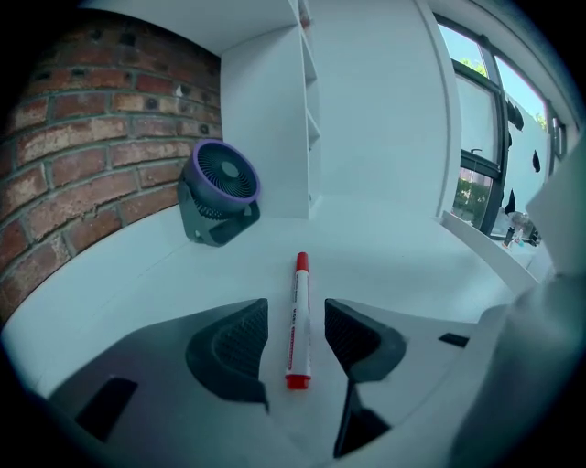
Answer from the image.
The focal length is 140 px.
The depth of the purple-rimmed desk fan seen at (219, 187) is 206 mm.
The estimated depth of the marker seen at (299, 283) from the camera is 139 mm.
Looking through the camera, point (252, 324) is about 75 mm away.
distance from the purple-rimmed desk fan seen at (219, 187) to point (225, 135) is roughly 203 mm
Point (238, 250) appears at a camera distance of 215 mm.
Point (225, 135) and point (217, 261) differ in depth, and the closer of them is point (217, 261).
